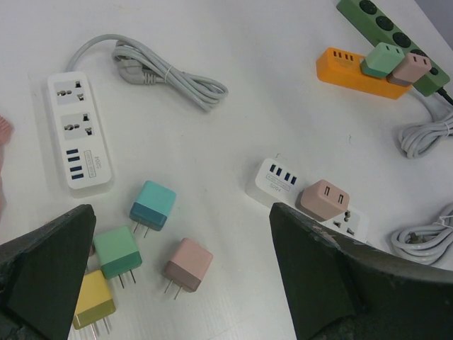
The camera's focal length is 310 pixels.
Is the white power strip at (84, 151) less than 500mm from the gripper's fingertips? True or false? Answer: True.
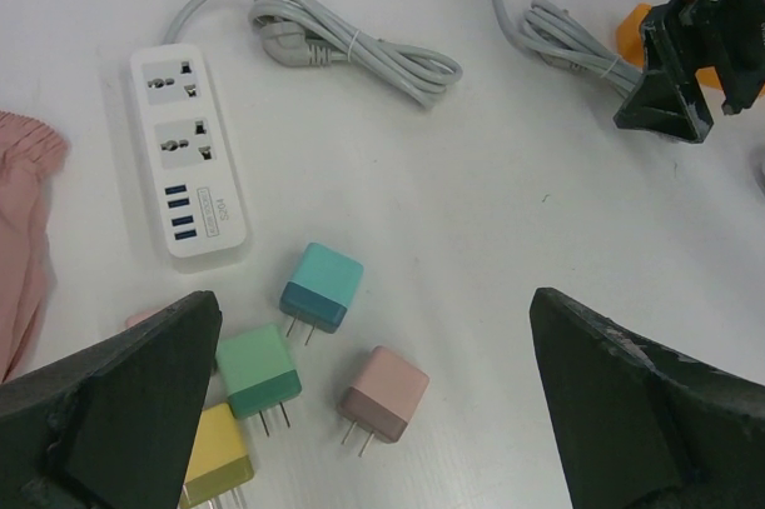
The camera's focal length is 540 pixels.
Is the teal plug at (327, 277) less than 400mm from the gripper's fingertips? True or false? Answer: True.
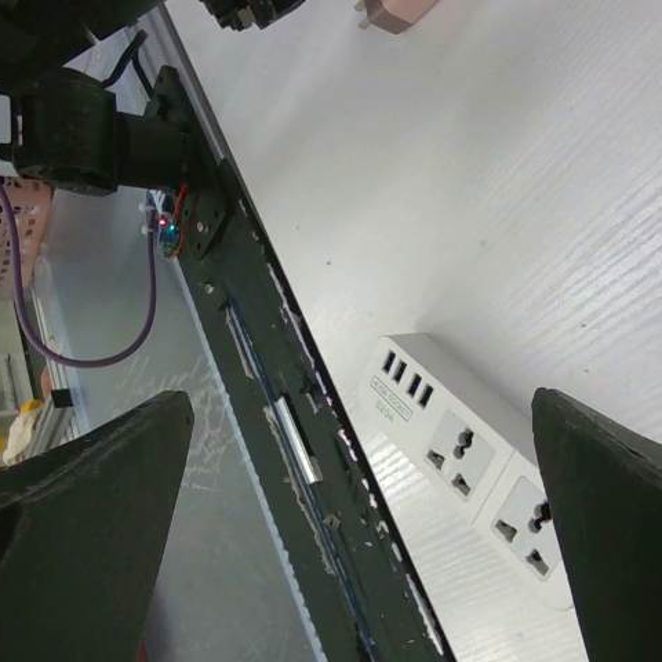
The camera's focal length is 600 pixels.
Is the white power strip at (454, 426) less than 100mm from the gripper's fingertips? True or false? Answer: False.
